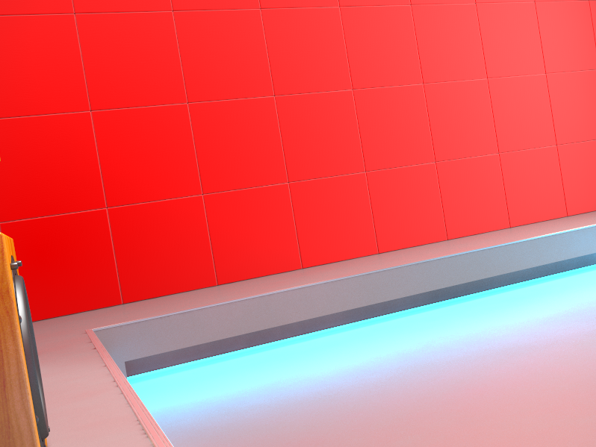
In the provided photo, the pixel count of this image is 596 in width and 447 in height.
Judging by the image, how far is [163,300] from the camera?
10.8 feet

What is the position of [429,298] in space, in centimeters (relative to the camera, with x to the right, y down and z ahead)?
(68, 39, 339)

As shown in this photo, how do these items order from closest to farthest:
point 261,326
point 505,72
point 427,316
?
1. point 261,326
2. point 427,316
3. point 505,72

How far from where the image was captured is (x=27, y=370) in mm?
875

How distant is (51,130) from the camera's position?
335 cm

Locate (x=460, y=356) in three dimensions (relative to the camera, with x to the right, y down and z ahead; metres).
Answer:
(0.56, 0.46, 2.25)

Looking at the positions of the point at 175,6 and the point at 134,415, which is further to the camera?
the point at 175,6

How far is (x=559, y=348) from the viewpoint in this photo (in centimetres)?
214

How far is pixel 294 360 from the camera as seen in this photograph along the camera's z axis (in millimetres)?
2625

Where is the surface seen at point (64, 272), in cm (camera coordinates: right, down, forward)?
(-116, 24, 334)

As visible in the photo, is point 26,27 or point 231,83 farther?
point 231,83

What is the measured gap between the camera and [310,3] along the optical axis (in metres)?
3.88

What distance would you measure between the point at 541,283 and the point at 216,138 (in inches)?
75.2

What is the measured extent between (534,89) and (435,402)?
3243mm

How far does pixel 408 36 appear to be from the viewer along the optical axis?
4109 mm

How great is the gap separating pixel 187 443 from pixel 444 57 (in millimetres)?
3156

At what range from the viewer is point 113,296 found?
3.42 meters

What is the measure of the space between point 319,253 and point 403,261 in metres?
0.69

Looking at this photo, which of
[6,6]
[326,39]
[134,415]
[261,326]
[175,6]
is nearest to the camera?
[134,415]

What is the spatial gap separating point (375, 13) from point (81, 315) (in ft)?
7.97

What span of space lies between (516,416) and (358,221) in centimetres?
239

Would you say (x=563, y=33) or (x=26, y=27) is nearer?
(x=26, y=27)

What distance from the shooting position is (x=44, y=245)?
3312 mm
